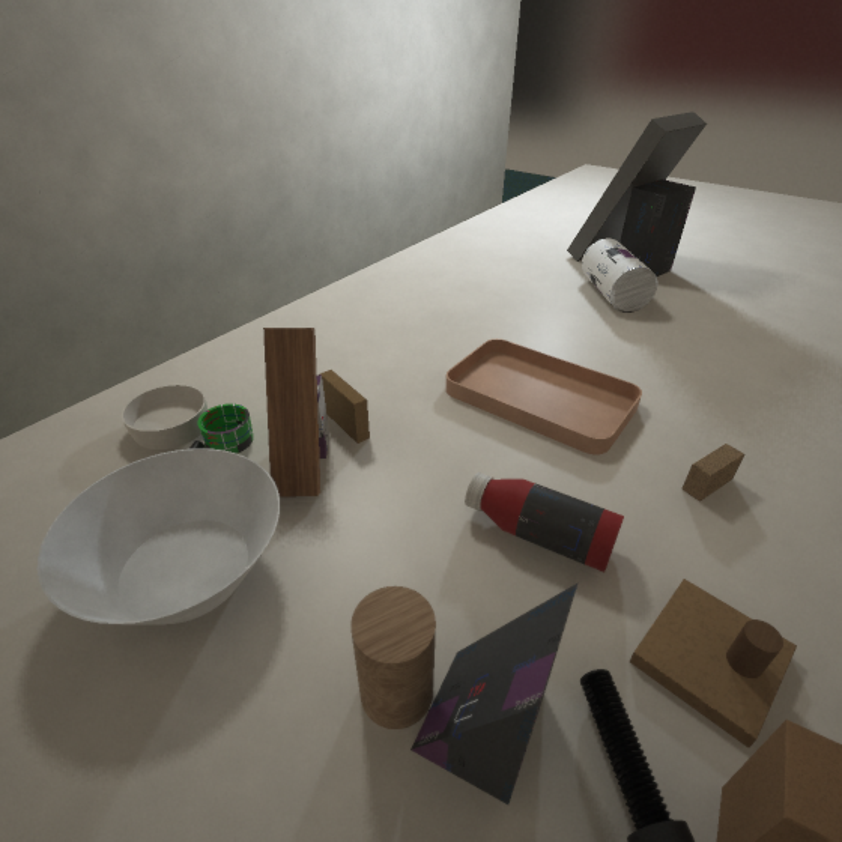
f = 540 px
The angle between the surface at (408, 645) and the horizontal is 0°.
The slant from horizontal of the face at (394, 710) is 90°.
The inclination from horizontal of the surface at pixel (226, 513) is 58°.
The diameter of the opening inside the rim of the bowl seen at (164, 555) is 0.154m.
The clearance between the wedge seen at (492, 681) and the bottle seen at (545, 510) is 0.098m.
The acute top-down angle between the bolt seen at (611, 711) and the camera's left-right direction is 82°.
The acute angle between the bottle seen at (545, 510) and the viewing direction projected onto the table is 61°.
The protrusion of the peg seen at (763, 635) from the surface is 0.031m.
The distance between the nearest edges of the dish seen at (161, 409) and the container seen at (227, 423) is 0.006m.
